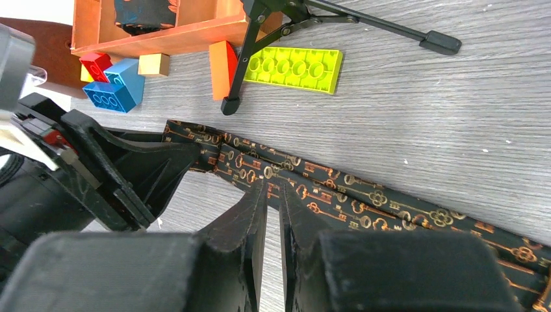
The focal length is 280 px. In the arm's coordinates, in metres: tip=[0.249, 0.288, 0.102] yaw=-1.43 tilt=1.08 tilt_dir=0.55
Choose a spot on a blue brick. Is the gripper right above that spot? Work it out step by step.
Blue brick: at (110, 95)
Going straight down, the gripper lands at: (333, 184)
Gap right in the image: about -0.295 m
Gap up in the image: about 0.107 m
Image right, in the arm's axes = (cos(yaw), sin(yaw)) = (cos(-1.43), sin(-1.43)) = (0.140, -0.990)
Image up, in the arm's axes = (-sin(yaw), cos(yaw)) = (0.990, 0.140)
Move = gap right * image right + gap up * image up = -0.295 * (0.140, -0.990) + 0.107 * (0.990, 0.140) = (0.065, 0.307) m
Goal = tip + move = (0.249, 0.288) + (0.065, 0.307) = (0.314, 0.595) m
Length of the move = sqrt(0.065^2 + 0.307^2) = 0.314 m
Lined up (within 0.02 m)? 0.314 >= 0.02, so no
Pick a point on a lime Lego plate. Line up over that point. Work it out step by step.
Lime Lego plate: at (295, 67)
Going straight down, the gripper lands at: (333, 184)
Gap right in the image: about -0.033 m
Gap up in the image: about 0.096 m
Image right, in the arm's axes = (cos(yaw), sin(yaw)) = (cos(-1.43), sin(-1.43)) = (0.140, -0.990)
Image up, in the arm's axes = (-sin(yaw), cos(yaw)) = (0.990, 0.140)
Move = gap right * image right + gap up * image up = -0.033 * (0.140, -0.990) + 0.096 * (0.990, 0.140) = (0.090, 0.046) m
Goal = tip + move = (0.249, 0.288) + (0.090, 0.046) = (0.339, 0.334) m
Length of the move = sqrt(0.090^2 + 0.046^2) = 0.101 m
Already lined up (within 0.02 m)? 0.101 >= 0.02, so no
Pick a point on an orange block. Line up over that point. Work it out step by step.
Orange block: at (223, 56)
Going straight down, the gripper lands at: (333, 184)
Gap right in the image: about -0.108 m
Gap up in the image: about 0.120 m
Image right, in the arm's axes = (cos(yaw), sin(yaw)) = (cos(-1.43), sin(-1.43)) = (0.140, -0.990)
Image up, in the arm's axes = (-sin(yaw), cos(yaw)) = (0.990, 0.140)
Move = gap right * image right + gap up * image up = -0.108 * (0.140, -0.990) + 0.120 * (0.990, 0.140) = (0.104, 0.124) m
Goal = tip + move = (0.249, 0.288) + (0.104, 0.124) = (0.353, 0.412) m
Length of the move = sqrt(0.104^2 + 0.124^2) = 0.162 m
Already lined up (within 0.02 m)? 0.162 >= 0.02, so no
